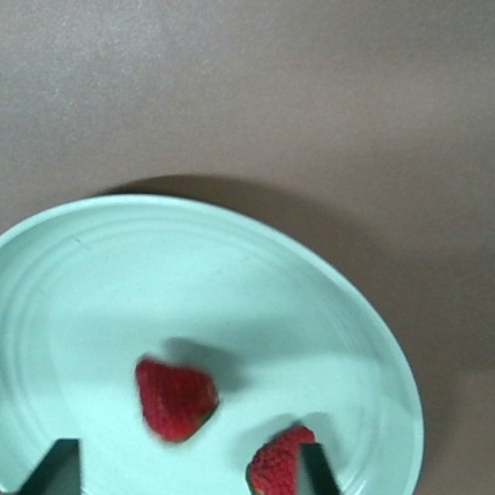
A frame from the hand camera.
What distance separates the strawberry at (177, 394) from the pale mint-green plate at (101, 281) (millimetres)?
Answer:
55 mm
